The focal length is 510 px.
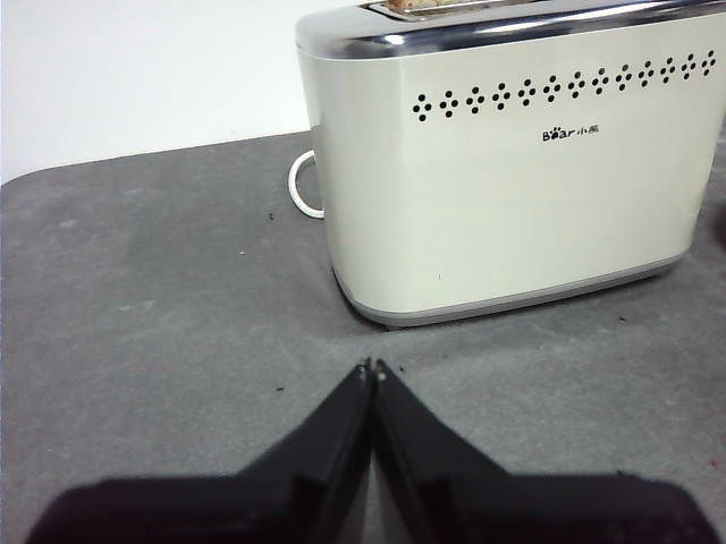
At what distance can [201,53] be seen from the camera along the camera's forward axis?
676 millimetres

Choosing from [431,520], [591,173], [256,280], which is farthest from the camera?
[256,280]

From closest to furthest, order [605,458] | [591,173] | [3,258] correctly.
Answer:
[605,458]
[591,173]
[3,258]

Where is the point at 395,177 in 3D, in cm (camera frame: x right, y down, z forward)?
(1.3, -5.1, 27.2)

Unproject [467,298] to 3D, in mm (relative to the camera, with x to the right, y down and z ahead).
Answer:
(61, 16, 324)

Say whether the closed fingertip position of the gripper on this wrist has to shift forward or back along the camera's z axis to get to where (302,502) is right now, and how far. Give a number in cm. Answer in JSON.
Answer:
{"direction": "back", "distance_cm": 7.3}

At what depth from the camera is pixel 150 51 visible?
66.2 centimetres

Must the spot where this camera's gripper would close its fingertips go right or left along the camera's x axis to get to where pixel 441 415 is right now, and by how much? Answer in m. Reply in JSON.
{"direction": "right", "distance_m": 0.038}

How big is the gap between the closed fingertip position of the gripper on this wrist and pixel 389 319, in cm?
19.8

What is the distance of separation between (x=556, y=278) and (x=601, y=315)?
0.042 m

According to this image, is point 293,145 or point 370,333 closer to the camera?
point 370,333

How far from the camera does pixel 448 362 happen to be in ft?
1.037

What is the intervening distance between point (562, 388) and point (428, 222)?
0.119 m

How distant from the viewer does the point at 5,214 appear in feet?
1.908

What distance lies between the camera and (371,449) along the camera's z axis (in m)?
0.118

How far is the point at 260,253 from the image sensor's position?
0.454m

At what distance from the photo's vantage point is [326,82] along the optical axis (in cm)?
26.2

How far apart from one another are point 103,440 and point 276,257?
0.201 metres

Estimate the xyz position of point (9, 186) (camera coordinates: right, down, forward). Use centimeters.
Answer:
(-46.5, -11.1, 66.4)

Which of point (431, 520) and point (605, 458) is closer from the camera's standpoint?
point (431, 520)

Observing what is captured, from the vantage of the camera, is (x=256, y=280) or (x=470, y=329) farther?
(x=256, y=280)

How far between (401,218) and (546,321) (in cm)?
12.9

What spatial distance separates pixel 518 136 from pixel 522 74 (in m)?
0.031

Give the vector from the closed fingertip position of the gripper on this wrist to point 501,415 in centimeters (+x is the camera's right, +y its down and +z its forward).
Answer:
(7.0, 5.0, 14.5)

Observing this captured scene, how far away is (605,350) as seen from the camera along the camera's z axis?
0.312 metres

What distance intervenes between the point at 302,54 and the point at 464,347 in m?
0.198

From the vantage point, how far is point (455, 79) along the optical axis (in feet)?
0.816
